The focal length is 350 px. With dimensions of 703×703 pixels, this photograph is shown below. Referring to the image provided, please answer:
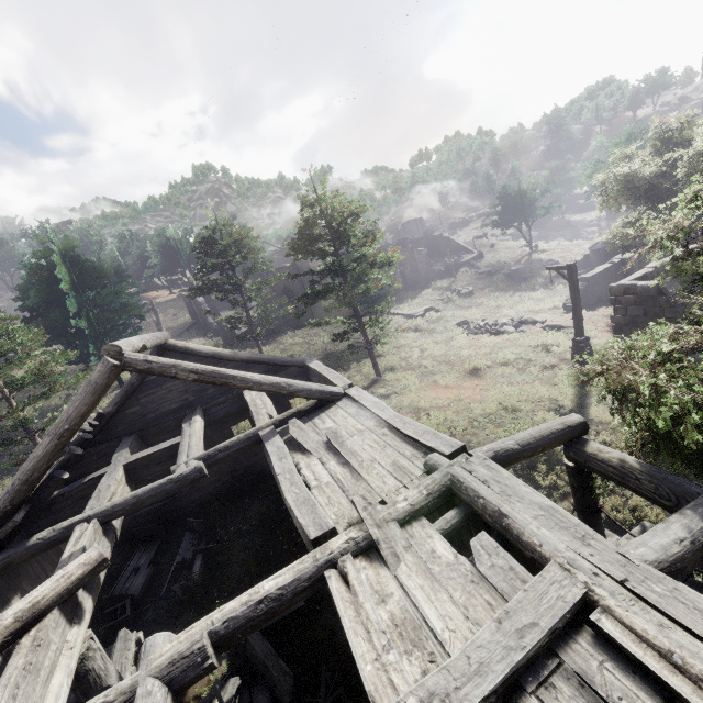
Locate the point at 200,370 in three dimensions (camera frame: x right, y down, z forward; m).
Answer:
(-3.44, 0.44, 8.02)

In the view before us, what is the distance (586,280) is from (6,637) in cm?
3317

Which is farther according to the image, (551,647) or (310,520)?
(310,520)

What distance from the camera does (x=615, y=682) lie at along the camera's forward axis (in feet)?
9.20

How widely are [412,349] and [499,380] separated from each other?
7.07m

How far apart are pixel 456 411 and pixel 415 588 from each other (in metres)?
11.5

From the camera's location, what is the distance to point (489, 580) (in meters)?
3.84

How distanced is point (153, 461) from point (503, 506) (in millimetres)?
9248

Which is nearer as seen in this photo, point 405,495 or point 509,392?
point 405,495

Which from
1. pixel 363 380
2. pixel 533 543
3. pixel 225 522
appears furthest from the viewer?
pixel 363 380

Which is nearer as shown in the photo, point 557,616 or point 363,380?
point 557,616

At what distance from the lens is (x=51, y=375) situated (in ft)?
48.8

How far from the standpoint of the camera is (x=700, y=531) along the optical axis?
375 centimetres

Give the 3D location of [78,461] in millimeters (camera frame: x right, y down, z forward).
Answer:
(-8724, 3528, 11234)

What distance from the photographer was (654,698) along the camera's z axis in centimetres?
267

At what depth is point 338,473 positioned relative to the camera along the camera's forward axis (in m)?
6.39

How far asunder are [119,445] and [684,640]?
504 inches

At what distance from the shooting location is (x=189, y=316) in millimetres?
51062

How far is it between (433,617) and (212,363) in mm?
10912

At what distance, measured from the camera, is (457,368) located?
1936 centimetres

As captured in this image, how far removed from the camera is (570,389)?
14.6 m

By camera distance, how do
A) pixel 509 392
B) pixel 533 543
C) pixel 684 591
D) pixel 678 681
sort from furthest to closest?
pixel 509 392, pixel 533 543, pixel 684 591, pixel 678 681

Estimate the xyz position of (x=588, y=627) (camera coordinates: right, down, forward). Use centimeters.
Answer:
(215, 251, 320)
